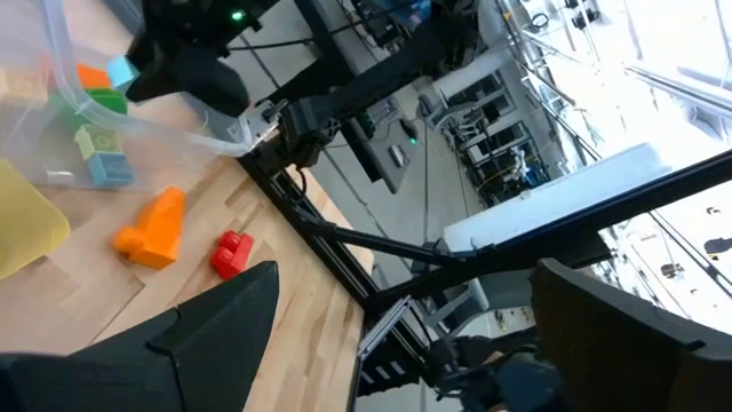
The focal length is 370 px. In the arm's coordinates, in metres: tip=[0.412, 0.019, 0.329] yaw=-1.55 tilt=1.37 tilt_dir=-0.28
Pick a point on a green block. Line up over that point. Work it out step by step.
Green block: at (95, 137)
Where the gripper would land: below the picture
Gap right in the picture ≈ -0.081 m
Gap up in the picture ≈ 0.190 m
Picture right, in the arm's axes = (cos(yaw), sin(yaw)) = (cos(-1.55), sin(-1.55)) = (0.021, -1.000)
Picture up, in the arm's axes = (-sin(yaw), cos(yaw)) = (1.000, 0.021)
Move = gap right × picture right + gap up × picture up = -0.081 × (0.021, -1.000) + 0.190 × (1.000, 0.021) = (0.188, 0.085) m
Goal = tip + move = (0.412, 0.019) + (0.188, 0.085) = (0.600, 0.104) m
Length of the move = √(0.188² + 0.085²) = 0.206 m
Lined up to begin with (within 0.02 m)? 0.206 ≥ 0.02, so no
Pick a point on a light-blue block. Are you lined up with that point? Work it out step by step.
Light-blue block: at (122, 73)
Where the gripper would land: below the picture
Gap right in the picture ≈ -0.105 m
Gap up in the picture ≈ 0.281 m
Picture right, in the arm's axes = (cos(yaw), sin(yaw)) = (cos(-1.55), sin(-1.55)) = (0.021, -1.000)
Picture up, in the arm's axes = (-sin(yaw), cos(yaw)) = (1.000, 0.021)
Move = gap right × picture right + gap up × picture up = -0.105 × (0.021, -1.000) + 0.281 × (1.000, 0.021) = (0.279, 0.111) m
Goal = tip + move = (0.412, 0.019) + (0.279, 0.111) = (0.691, 0.130) m
Length of the move = √(0.279² + 0.111²) = 0.300 m
Lined up (within 0.02 m)? 0.300 ≥ 0.02, so no
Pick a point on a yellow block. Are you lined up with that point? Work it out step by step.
Yellow block: at (34, 223)
Where the gripper would land: below the picture
Gap right in the picture ≈ -0.066 m
Gap up in the picture ≈ 0.142 m
Picture right, in the arm's axes = (cos(yaw), sin(yaw)) = (cos(-1.55), sin(-1.55)) = (0.021, -1.000)
Picture up, in the arm's axes = (-sin(yaw), cos(yaw)) = (1.000, 0.021)
Move = gap right × picture right + gap up × picture up = -0.066 × (0.021, -1.000) + 0.142 × (1.000, 0.021) = (0.141, 0.069) m
Goal = tip + move = (0.412, 0.019) + (0.141, 0.069) = (0.553, 0.088) m
Length of the move = √(0.141² + 0.069²) = 0.157 m
Lined up (within 0.02 m)? 0.157 ≥ 0.02, so no
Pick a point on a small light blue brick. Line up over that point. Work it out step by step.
Small light blue brick: at (110, 169)
Where the gripper would land: below the picture
Gap right in the picture ≈ -0.053 m
Gap up in the picture ≈ 0.227 m
Picture right, in the arm's axes = (cos(yaw), sin(yaw)) = (cos(-1.55), sin(-1.55)) = (0.021, -1.000)
Picture up, in the arm's axes = (-sin(yaw), cos(yaw)) = (1.000, 0.021)
Move = gap right × picture right + gap up × picture up = -0.053 × (0.021, -1.000) + 0.227 × (1.000, 0.021) = (0.226, 0.058) m
Goal = tip + move = (0.412, 0.019) + (0.226, 0.058) = (0.638, 0.077) m
Length of the move = √(0.226² + 0.058²) = 0.233 m
Lined up to begin with (within 0.02 m)? 0.233 ≥ 0.02, so no
